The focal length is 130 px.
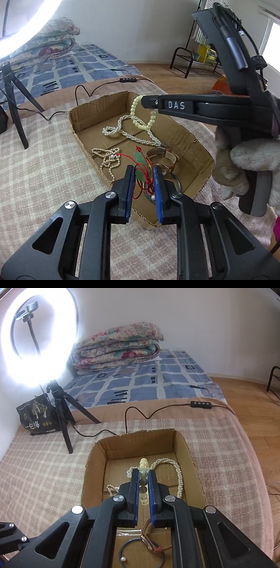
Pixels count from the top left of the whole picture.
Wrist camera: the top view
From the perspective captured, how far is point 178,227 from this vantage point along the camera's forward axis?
0.06m

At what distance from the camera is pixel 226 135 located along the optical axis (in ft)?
0.31

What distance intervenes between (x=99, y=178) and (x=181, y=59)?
233.5cm

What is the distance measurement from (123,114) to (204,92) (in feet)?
4.69

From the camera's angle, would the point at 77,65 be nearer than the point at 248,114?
No

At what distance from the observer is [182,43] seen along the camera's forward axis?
168.2 cm

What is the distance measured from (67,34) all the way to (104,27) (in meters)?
0.69

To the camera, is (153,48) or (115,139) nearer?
(115,139)

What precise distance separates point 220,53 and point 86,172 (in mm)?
256

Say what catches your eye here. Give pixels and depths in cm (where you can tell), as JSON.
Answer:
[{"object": "plaid-covered bed", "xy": [23, 172]}, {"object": "green jade pendant", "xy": [140, 170]}, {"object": "thinner bead strand", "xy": [108, 159]}, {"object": "long pearl necklace", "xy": [129, 134]}, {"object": "open cardboard box", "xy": [192, 138], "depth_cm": 25.2}, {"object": "brown strap bracelet", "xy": [161, 155]}]

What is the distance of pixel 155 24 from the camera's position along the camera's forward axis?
125.4 centimetres

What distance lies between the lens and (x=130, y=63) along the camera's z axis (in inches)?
62.82

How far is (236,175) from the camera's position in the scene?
0.09 meters

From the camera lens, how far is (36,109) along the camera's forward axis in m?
0.31

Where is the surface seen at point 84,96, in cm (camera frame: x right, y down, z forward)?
(-17.7, -13.7, 38.0)

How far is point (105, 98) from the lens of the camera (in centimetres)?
28.8

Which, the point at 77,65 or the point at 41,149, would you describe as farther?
the point at 77,65

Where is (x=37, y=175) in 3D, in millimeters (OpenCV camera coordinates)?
(-202, 71, 198)
